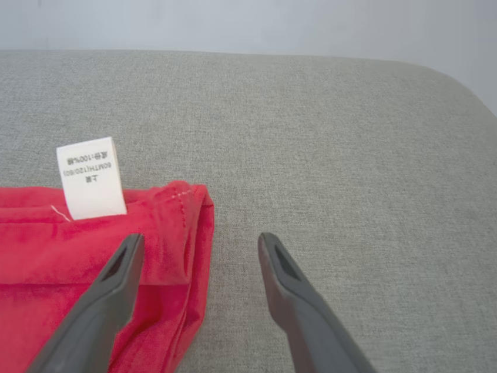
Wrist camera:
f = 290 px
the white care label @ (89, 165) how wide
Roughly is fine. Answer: The real-world width of the white care label @ (89, 165) is close to 1 inch.
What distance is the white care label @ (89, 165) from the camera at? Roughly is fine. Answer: Seen from the camera, the white care label @ (89, 165) lies at a depth of 5 inches.
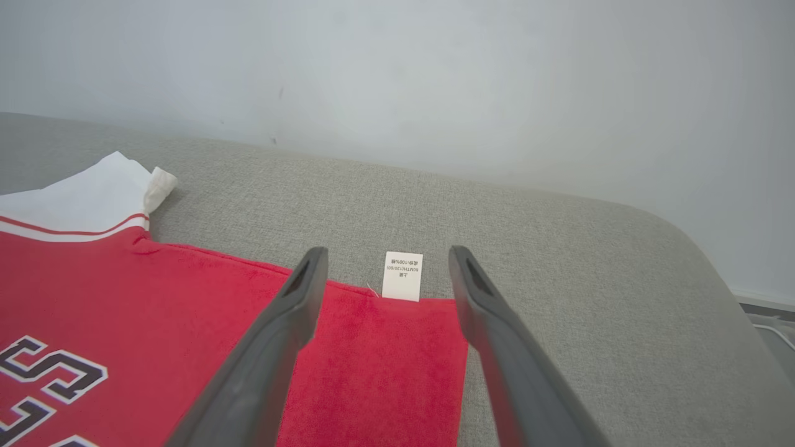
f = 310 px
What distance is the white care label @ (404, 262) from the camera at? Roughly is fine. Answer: Seen from the camera, the white care label @ (404, 262) lies at a depth of 8 inches.
